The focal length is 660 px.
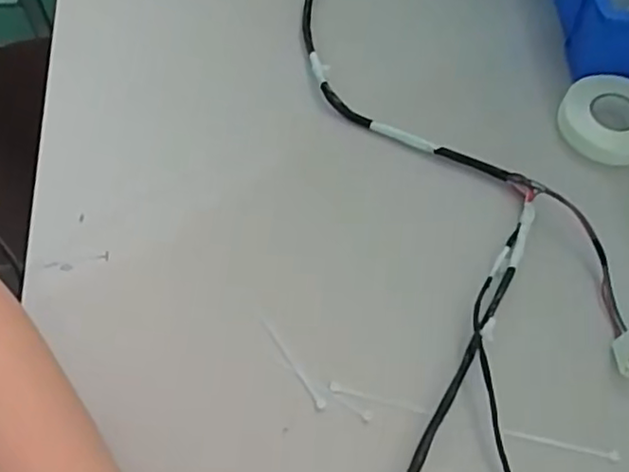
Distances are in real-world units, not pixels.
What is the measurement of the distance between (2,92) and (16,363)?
105.4 centimetres

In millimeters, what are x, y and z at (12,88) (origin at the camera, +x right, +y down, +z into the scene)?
(-552, -269, 1210)

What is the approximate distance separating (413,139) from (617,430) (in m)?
0.275

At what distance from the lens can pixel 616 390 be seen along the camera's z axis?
45.6 cm

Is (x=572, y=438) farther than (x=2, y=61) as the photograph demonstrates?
No

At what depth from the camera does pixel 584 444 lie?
439mm

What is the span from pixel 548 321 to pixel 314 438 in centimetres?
18.9

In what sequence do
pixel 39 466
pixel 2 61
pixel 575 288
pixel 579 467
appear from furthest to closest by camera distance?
pixel 2 61 > pixel 575 288 > pixel 579 467 > pixel 39 466

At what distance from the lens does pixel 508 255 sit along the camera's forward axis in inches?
19.95

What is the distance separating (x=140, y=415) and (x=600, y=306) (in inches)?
13.51

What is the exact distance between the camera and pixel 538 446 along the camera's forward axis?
0.438m

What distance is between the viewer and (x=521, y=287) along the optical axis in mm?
494

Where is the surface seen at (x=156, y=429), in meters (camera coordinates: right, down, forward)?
(-0.109, 0.134, 0.453)

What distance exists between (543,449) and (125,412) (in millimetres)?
287

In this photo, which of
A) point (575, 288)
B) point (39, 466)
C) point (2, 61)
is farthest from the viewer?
point (2, 61)

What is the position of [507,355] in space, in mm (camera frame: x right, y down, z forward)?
(137, 85, 462)

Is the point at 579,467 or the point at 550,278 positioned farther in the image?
the point at 550,278

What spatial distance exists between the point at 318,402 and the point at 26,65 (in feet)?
3.131

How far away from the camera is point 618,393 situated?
1.494ft

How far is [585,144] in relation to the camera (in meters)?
0.564

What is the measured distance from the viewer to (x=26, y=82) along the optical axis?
46.87 inches

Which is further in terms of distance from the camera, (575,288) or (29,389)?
(575,288)

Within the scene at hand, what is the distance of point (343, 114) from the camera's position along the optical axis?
0.587 metres
